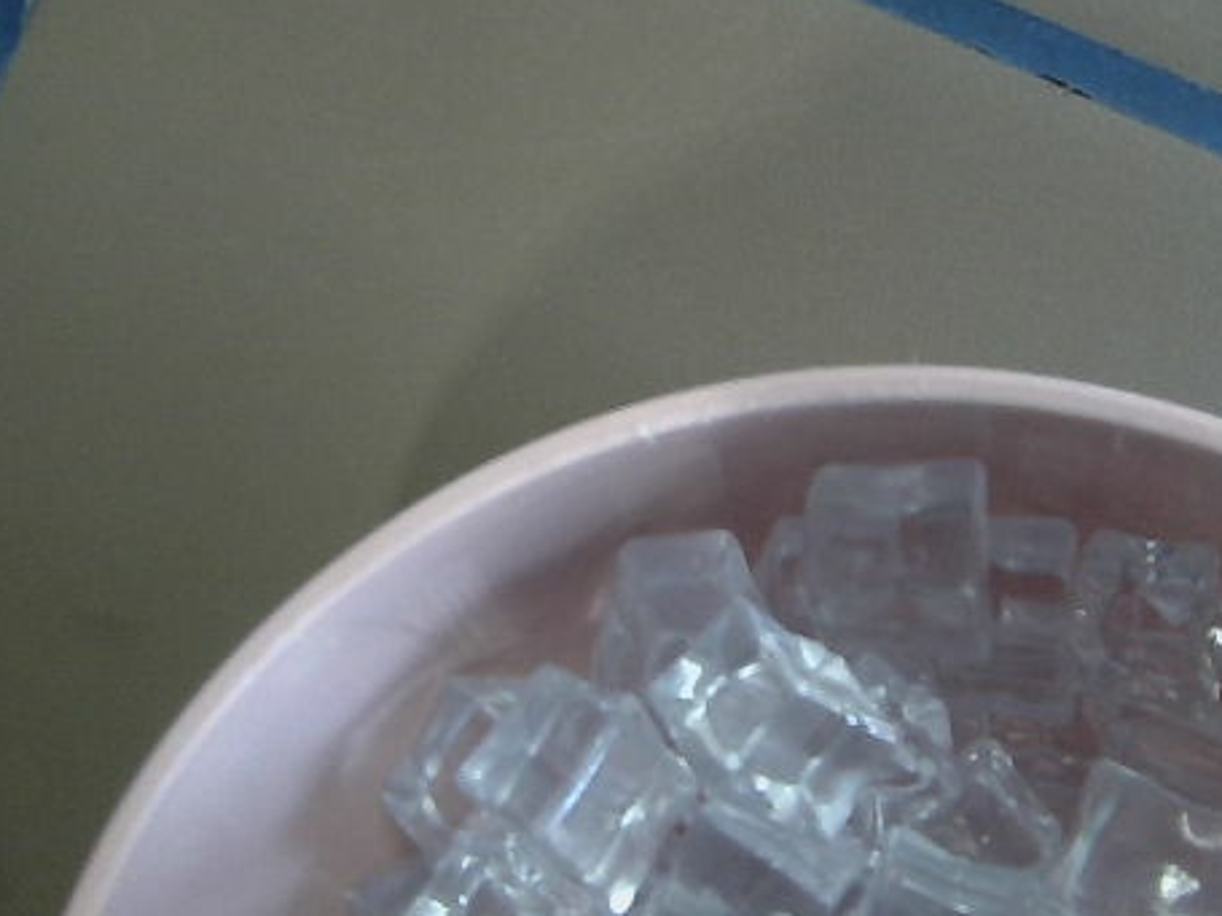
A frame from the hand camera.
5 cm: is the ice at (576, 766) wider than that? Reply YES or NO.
NO
